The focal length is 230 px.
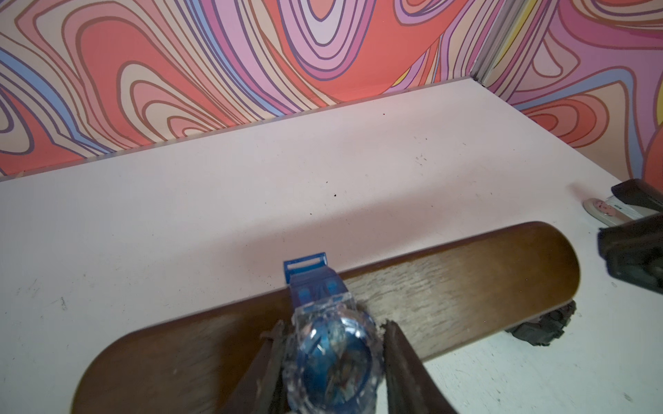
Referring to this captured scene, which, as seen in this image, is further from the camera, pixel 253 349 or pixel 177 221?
pixel 177 221

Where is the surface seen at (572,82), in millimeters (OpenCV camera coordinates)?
(503, -238, 485)

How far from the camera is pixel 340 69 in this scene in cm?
47.3

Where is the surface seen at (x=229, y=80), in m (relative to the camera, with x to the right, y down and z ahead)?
(-0.177, -0.198, 0.397)

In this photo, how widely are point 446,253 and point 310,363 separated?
0.084m

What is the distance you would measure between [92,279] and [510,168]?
2.017ft

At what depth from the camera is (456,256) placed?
122mm

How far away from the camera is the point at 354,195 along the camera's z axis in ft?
1.152

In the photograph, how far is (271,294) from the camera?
10.7 centimetres

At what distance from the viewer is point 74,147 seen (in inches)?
14.19

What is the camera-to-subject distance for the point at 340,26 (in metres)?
0.421

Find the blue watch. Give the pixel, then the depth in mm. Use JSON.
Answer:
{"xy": [333, 361], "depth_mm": 79}

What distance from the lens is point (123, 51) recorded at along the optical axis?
315 millimetres

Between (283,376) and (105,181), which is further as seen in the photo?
(105,181)

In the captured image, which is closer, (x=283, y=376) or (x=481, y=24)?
(x=283, y=376)

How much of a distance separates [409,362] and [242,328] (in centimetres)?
6.8

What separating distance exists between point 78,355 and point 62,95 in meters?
0.319

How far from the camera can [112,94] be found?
339mm
